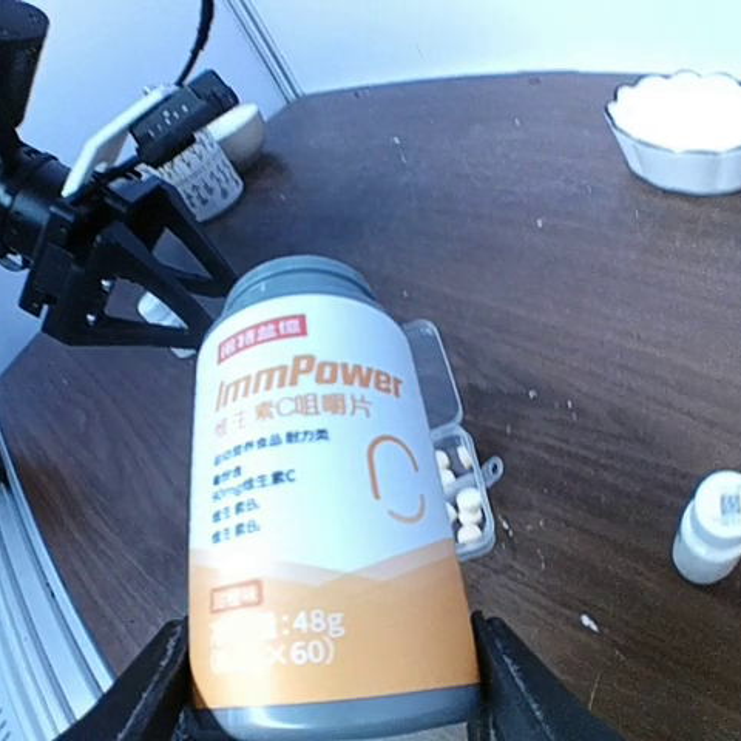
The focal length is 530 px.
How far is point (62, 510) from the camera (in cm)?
38.2
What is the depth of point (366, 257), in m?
0.414
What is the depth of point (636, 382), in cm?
23.8
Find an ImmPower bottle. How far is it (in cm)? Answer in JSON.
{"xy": [331, 625], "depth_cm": 6.8}
